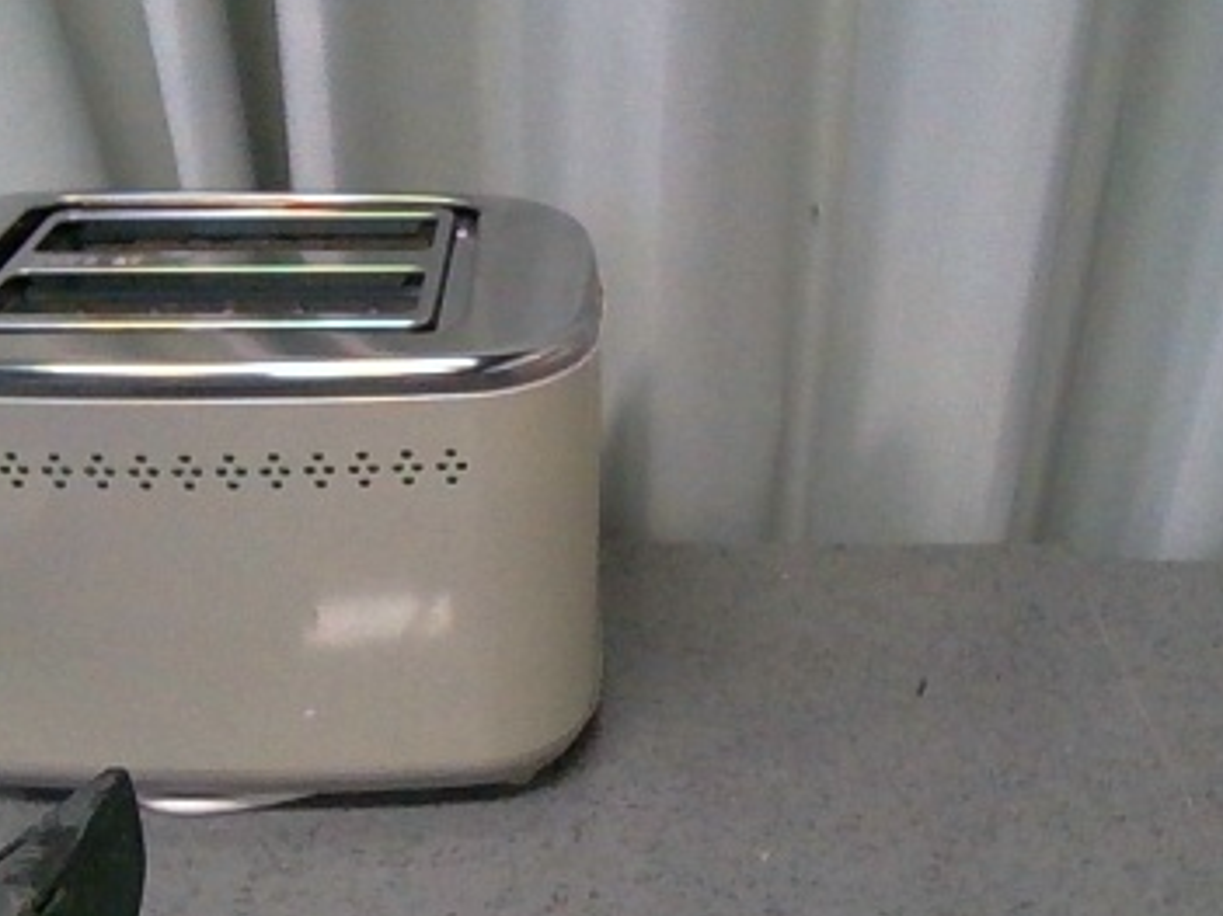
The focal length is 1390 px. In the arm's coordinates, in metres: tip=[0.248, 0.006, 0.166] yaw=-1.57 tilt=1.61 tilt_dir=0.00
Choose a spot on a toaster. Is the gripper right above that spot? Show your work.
Toaster: at (224, 478)
Where the gripper would land: below the picture
Gap right in the picture ≈ -0.117 m
Gap up in the picture ≈ 0.297 m
Picture right, in the arm's axes = (cos(yaw), sin(yaw)) = (cos(-1.57), sin(-1.57)) = (0.001, -1.000)
Picture up, in the arm's axes = (-sin(yaw), cos(yaw)) = (1.000, 0.001)
Move = gap right × picture right + gap up × picture up = -0.117 × (0.001, -1.000) + 0.297 × (1.000, 0.001) = (0.297, 0.117) m
New position = tip + move = (0.248, 0.006) + (0.297, 0.117) = (0.545, 0.123) m
Distance to move = √(0.297² + 0.117²) = 0.319 m
Lined up (within 0.02 m)? 0.319 ≥ 0.02, so no
